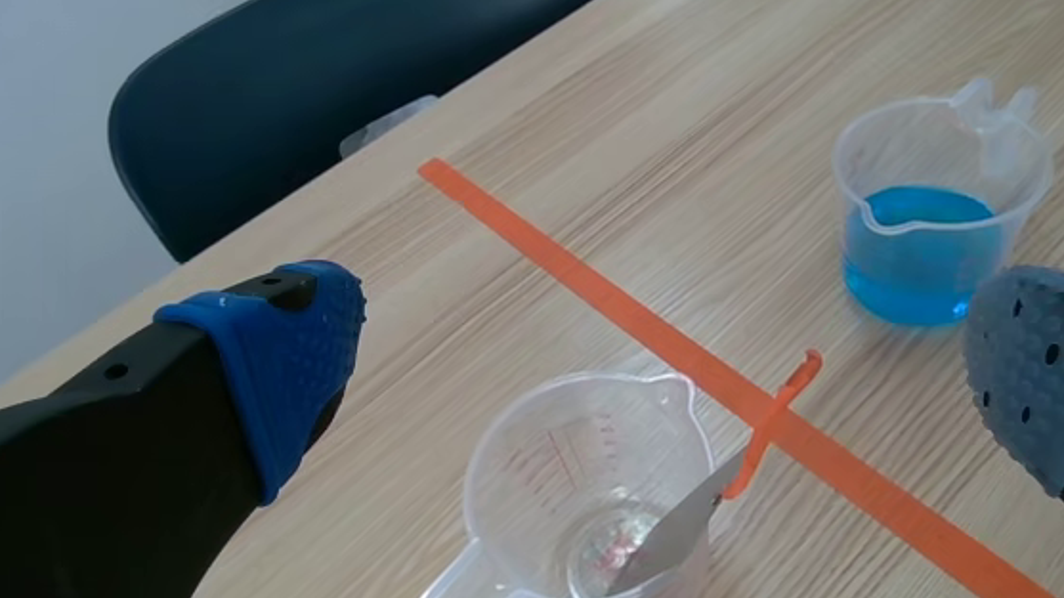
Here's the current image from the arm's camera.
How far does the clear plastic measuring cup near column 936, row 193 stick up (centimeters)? It stands 8.6 centimetres high.
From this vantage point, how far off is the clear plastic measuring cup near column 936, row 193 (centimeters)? It's about 40.0 centimetres away.
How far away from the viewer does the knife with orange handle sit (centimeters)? 26.0 centimetres or so.
